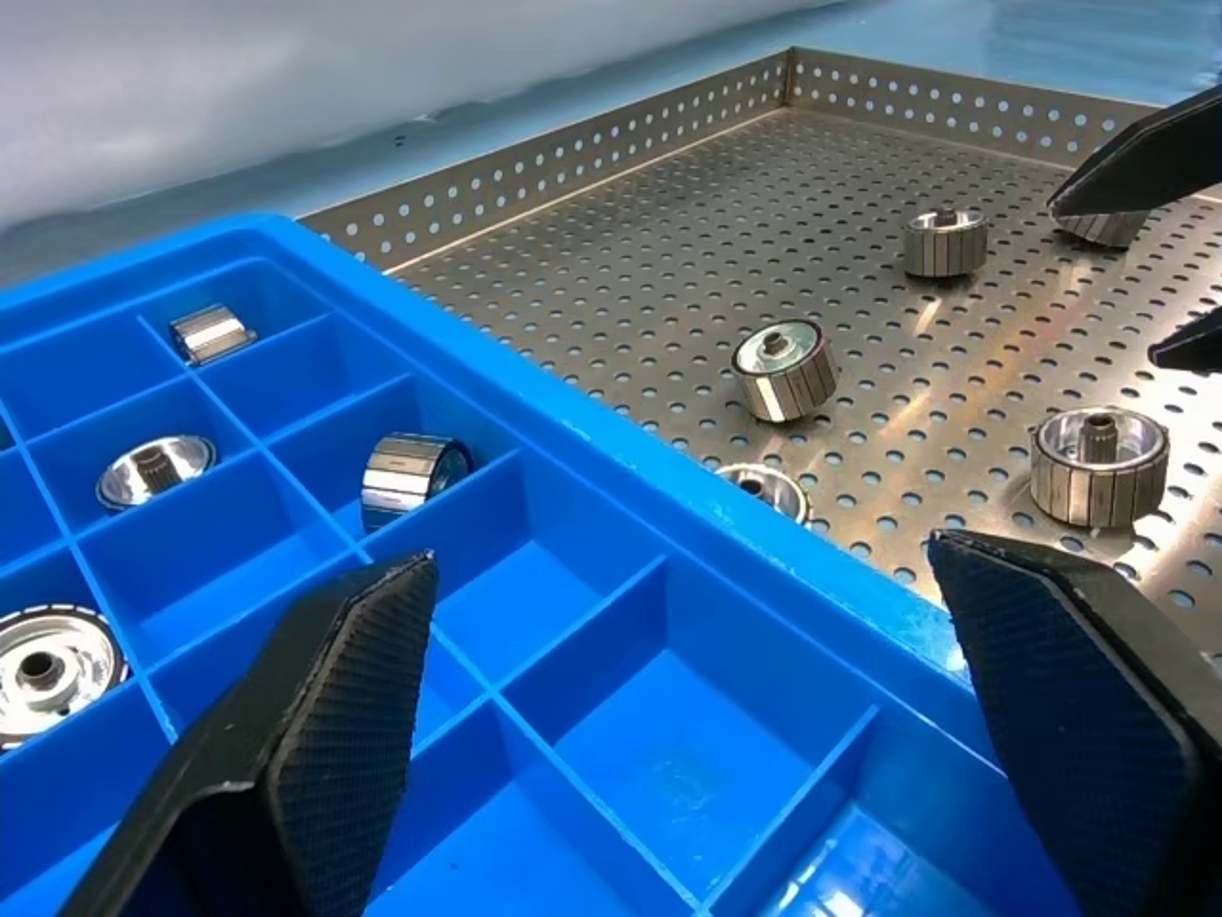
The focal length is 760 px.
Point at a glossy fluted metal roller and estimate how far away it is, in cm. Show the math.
Location: (1096, 457)
Edges: (1099, 409), (1099, 526)
Apparent span = 526 − 409 = 117 px
Physical span ≈ 3.8 cm
Distance from the camera = focal length × physical span / apparent span = 760 × 3.8 / 117 = 24.7 cm
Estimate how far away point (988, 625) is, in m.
0.091
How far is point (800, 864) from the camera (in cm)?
15.4
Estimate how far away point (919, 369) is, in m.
0.310
